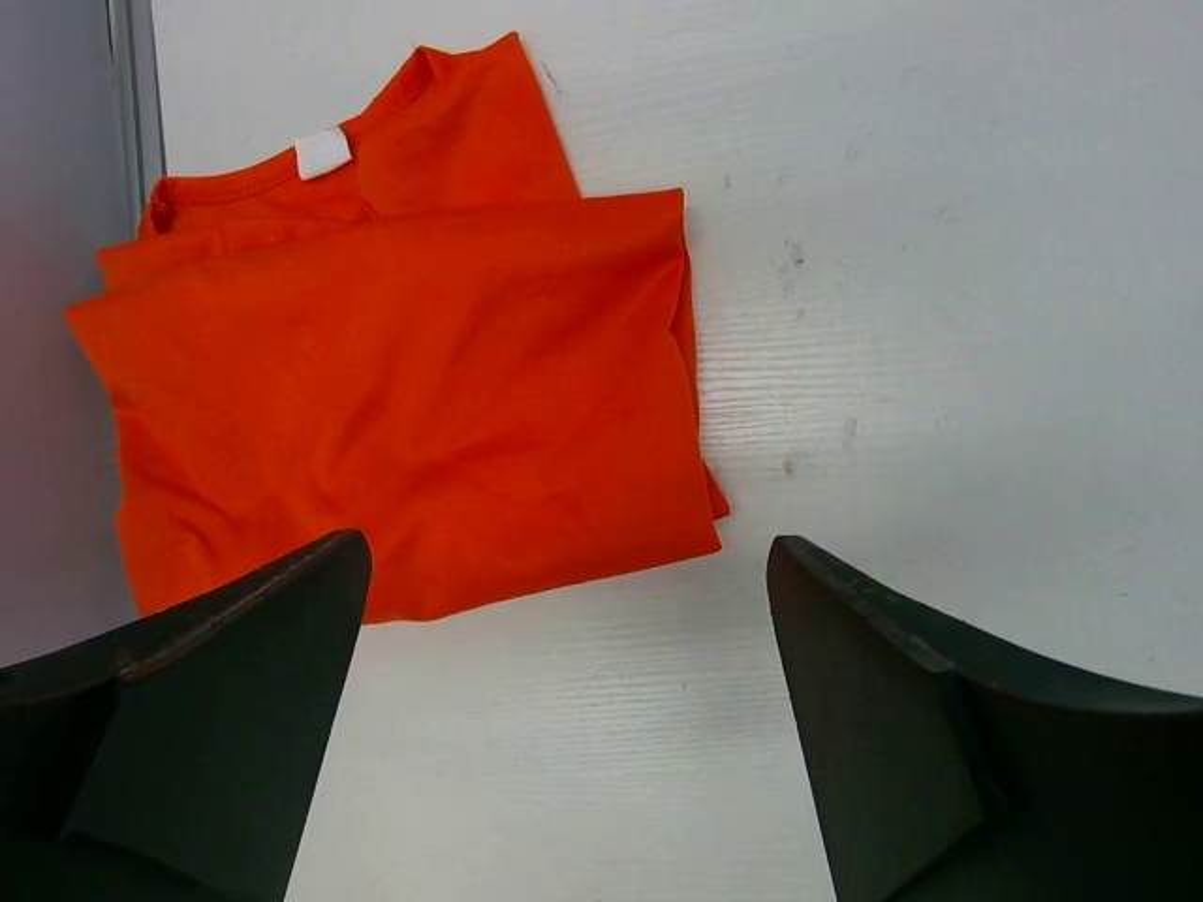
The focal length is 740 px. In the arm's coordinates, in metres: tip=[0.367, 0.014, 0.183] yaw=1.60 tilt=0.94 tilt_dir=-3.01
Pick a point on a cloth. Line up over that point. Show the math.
Cloth: pixel (427, 348)
Going straight down, the gripper lands at: (632, 524)
Offset right in the picture: about -0.083 m
Offset up in the picture: about 0.070 m
Picture right, in the arm's axes = (cos(yaw), sin(yaw)) = (cos(1.60), sin(1.60)) = (-0.029, 1.000)
Picture up, in the arm's axes = (-sin(yaw), cos(yaw)) = (-1.000, -0.029)
Move = offset right * picture right + offset up * picture up = -0.083 * (-0.029, 1.000) + 0.070 * (-1.000, -0.029) = (-0.068, -0.085) m
Target = tip + move = (0.367, 0.014) + (-0.068, -0.085) = (0.299, -0.071) m
Distance to move = sqrt((-0.068)^2 + (-0.085)^2) = 0.109 m
Lined up before the move (within 0.02 m)? 0.109 >= 0.02, so no
